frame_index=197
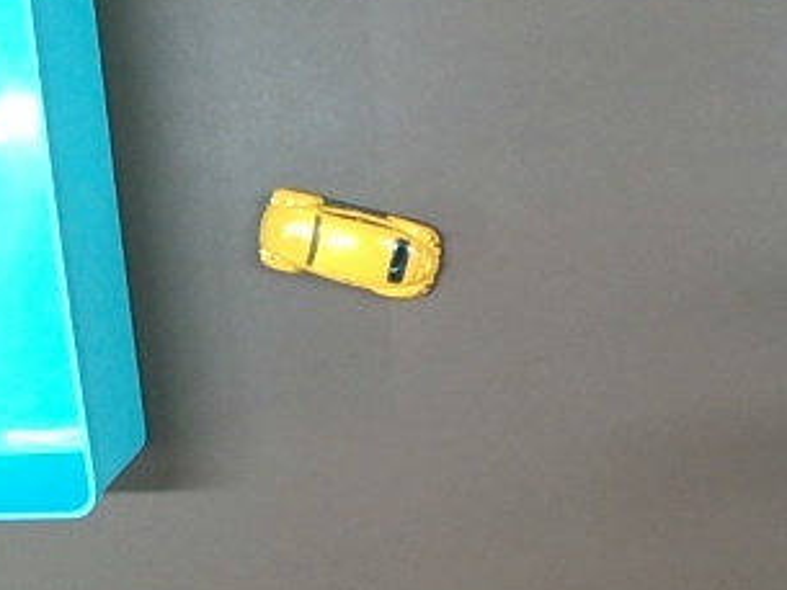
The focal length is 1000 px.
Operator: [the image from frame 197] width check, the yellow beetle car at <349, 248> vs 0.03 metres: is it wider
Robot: yep
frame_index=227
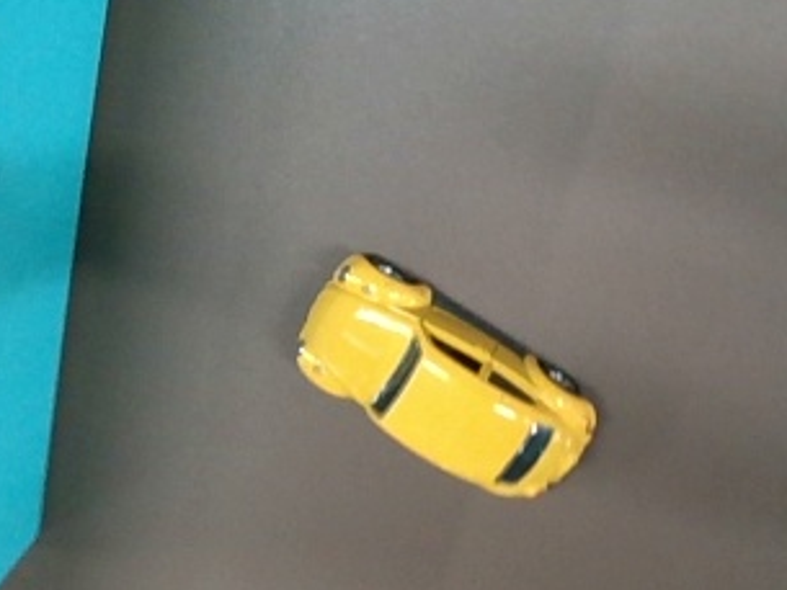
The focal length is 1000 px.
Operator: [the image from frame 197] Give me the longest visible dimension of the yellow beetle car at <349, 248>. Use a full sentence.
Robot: The longest measurement of the yellow beetle car at <349, 248> is around 0.106 metres.
